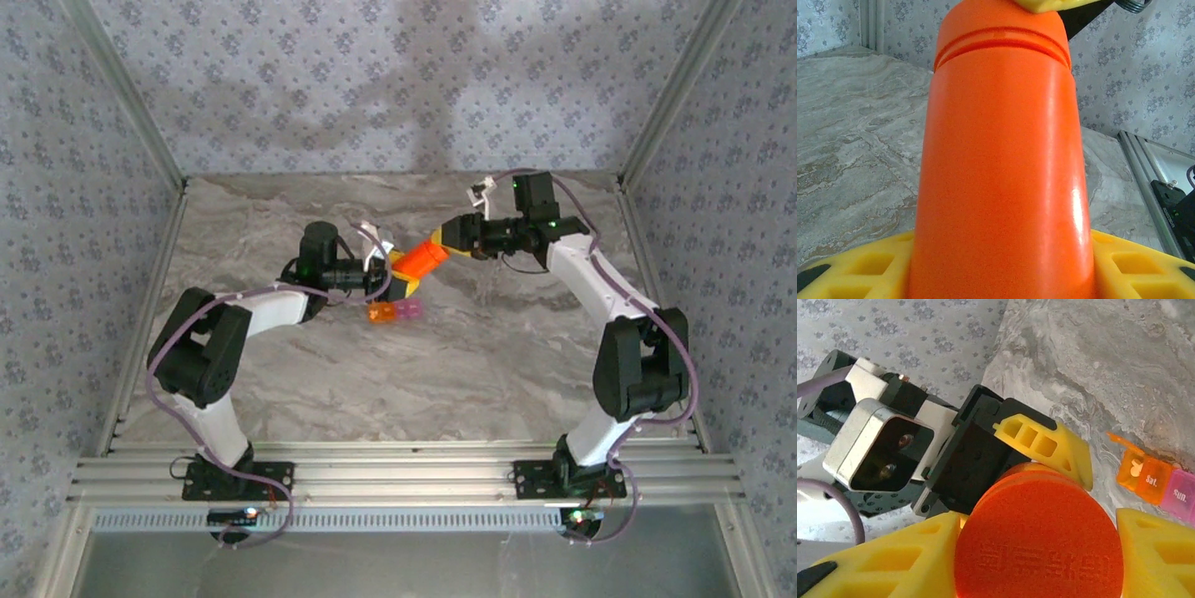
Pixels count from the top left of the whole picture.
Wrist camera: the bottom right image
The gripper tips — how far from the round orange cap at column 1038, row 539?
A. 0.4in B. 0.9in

A

